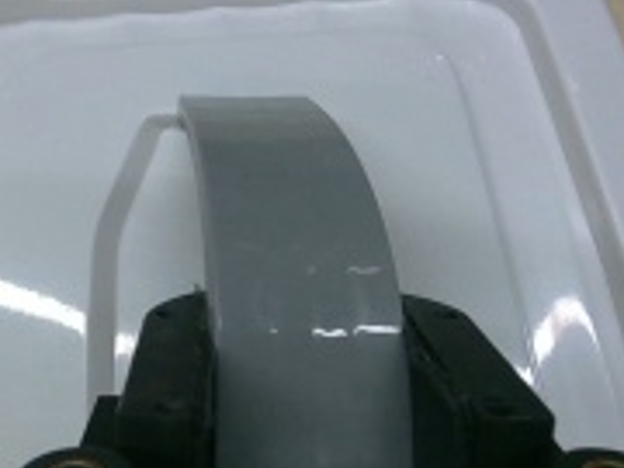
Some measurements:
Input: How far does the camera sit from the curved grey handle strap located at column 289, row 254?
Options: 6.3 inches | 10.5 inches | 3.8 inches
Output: 3.8 inches
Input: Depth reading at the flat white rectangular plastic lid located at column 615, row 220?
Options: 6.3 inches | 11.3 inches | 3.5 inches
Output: 6.3 inches
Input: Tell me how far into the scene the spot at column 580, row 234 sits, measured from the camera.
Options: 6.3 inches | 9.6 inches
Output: 6.3 inches
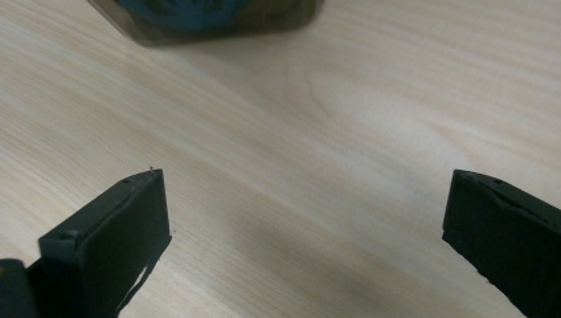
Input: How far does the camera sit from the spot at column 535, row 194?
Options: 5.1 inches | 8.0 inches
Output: 5.1 inches
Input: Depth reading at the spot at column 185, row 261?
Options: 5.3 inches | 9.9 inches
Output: 5.3 inches
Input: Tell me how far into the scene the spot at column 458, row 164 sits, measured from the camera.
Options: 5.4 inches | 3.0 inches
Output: 5.4 inches
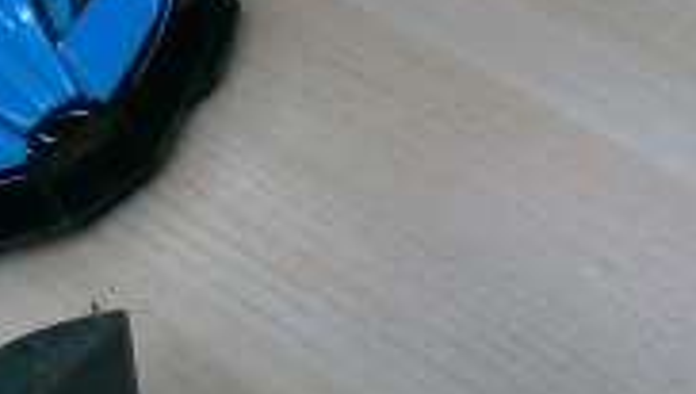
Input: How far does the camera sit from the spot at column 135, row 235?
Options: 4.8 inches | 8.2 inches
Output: 4.8 inches
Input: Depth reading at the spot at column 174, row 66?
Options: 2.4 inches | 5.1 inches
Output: 5.1 inches
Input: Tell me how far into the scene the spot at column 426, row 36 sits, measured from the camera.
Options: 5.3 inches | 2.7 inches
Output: 5.3 inches
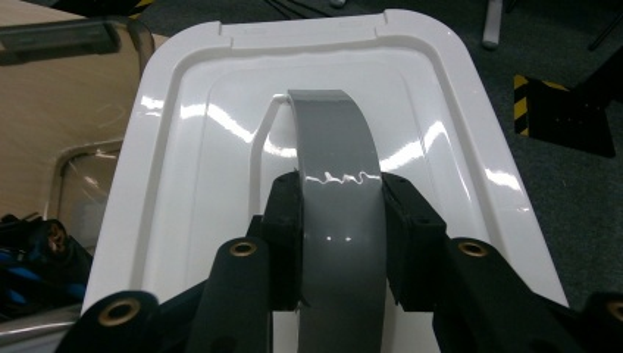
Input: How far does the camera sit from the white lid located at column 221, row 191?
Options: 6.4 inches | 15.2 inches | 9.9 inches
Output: 6.4 inches
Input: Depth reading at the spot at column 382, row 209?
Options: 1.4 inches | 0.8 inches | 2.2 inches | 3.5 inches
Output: 3.5 inches
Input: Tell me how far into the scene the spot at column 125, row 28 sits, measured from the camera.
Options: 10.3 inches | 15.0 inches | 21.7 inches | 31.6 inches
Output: 10.3 inches
